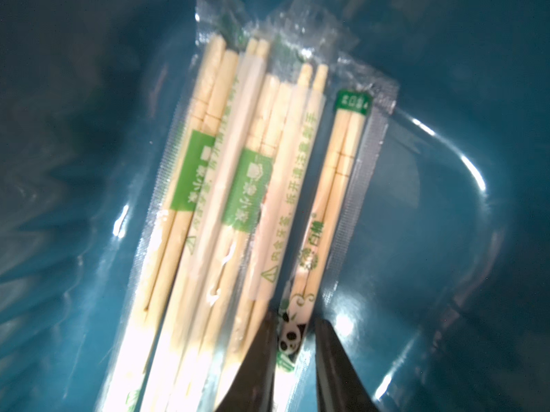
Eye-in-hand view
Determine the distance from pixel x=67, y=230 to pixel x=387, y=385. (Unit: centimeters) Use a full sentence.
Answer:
The distance separating pixel x=67, y=230 and pixel x=387, y=385 is roughly 14.7cm.
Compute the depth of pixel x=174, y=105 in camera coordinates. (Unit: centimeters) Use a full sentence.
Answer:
The distance from the camera to pixel x=174, y=105 is 8.1cm.
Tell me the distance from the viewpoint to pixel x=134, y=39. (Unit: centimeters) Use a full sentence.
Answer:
The camera sees pixel x=134, y=39 at a depth of 7.5cm.
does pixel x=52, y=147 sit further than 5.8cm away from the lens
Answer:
Yep
